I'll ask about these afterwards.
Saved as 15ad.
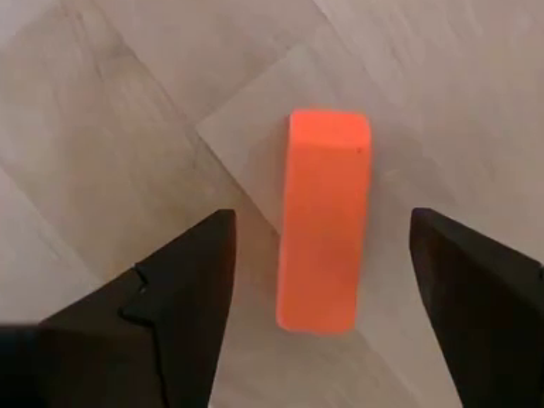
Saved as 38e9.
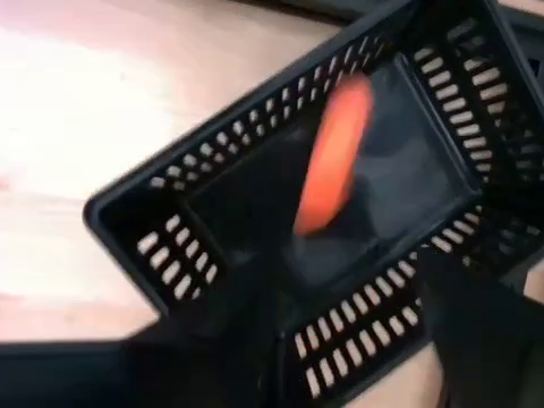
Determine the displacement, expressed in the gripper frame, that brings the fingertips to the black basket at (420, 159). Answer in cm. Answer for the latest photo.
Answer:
3.9 to the right; 1.4 up; 7.9 forward
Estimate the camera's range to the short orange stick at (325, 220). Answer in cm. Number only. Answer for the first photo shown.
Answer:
11.7
